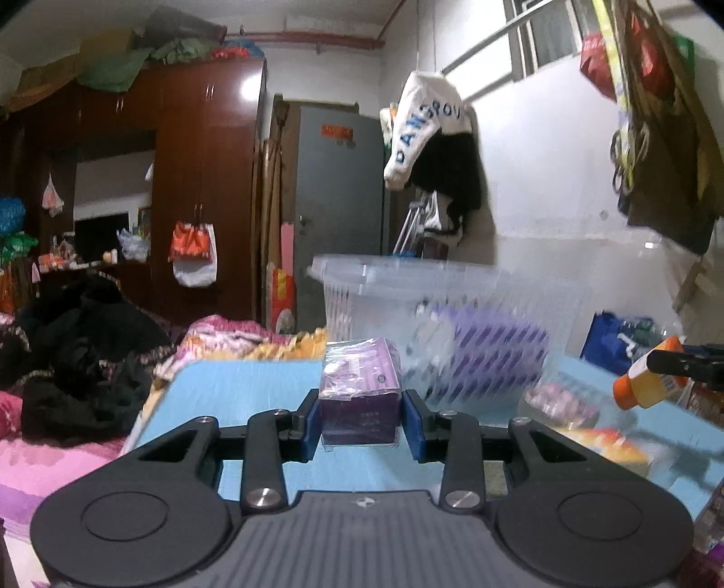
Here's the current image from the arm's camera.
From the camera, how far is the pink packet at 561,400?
Somewhere near 0.8ft.
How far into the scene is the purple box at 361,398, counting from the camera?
Somewhere near 0.5ft.
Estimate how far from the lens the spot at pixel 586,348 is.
The camera is 2.5ft from the spot at pixel 586,348.
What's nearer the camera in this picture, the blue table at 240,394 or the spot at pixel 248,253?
I'd say the blue table at 240,394.
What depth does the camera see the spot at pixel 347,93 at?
Depth: 8.6ft.
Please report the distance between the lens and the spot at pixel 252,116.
The depth is 6.7ft.
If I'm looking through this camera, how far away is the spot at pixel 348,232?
Maybe 9.1ft.
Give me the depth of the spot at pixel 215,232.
The depth is 7.2ft.
